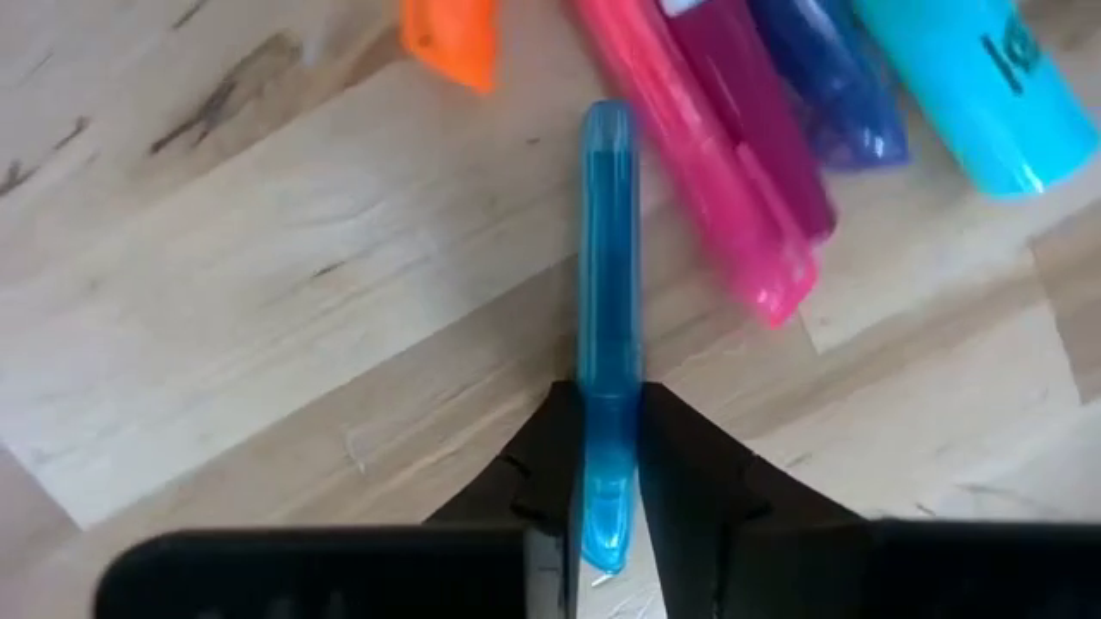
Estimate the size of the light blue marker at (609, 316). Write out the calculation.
Actual size: about 9.1 cm
Edges: (609, 102), (609, 573)
Size in pixels = 573 - 102 = 471 px
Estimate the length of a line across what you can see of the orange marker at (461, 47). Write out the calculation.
Actual size: about 1.4 cm
Edges: (406, 47), (496, 47)
Size in pixels = 496 - 406 = 90 px
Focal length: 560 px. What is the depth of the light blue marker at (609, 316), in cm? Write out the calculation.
Depth = focal length * actual size / size in pixels = 560 * 9.1 / 471 = 10.8 cm
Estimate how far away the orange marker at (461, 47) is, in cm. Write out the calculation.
Depth = focal length * actual size / size in pixels = 560 * 1.4 / 90 = 8.7 cm
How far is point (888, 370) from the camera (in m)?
0.118
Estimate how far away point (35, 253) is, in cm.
9.5
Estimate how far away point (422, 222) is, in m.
0.101
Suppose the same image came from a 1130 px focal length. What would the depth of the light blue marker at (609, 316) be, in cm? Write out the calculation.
Depth = focal length * actual size / size in pixels = 1130 * 9.1 / 471 = 21.8 cm
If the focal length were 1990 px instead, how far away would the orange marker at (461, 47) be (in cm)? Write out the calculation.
Depth = focal length * actual size / size in pixels = 1990 * 1.4 / 90 = 31.0 cm
